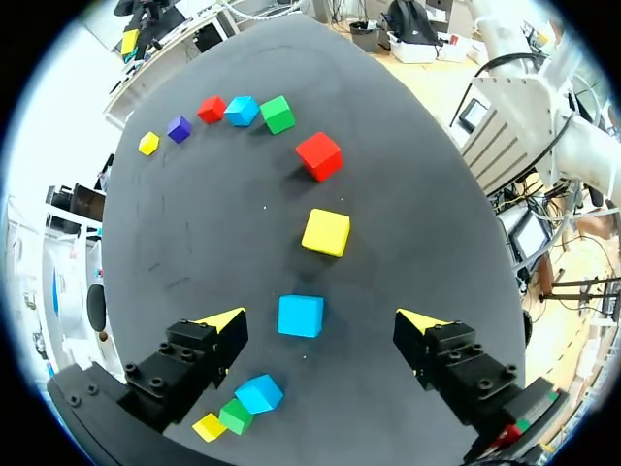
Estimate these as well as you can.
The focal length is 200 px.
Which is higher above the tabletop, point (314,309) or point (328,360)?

point (314,309)

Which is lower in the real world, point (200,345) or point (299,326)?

point (299,326)

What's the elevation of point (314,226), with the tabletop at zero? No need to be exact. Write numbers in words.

three centimetres

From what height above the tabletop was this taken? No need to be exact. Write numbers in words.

eighteen centimetres

